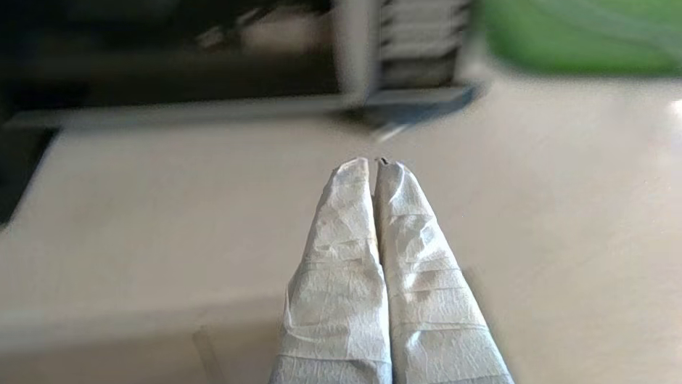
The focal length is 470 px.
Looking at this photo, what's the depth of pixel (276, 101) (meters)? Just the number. 0.482
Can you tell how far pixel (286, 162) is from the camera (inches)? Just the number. 16.5
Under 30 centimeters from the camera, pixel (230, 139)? No
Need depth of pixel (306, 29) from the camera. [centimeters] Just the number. 46.0
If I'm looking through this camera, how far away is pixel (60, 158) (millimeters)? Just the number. 421
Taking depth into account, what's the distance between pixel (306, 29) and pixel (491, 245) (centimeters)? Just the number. 26.7
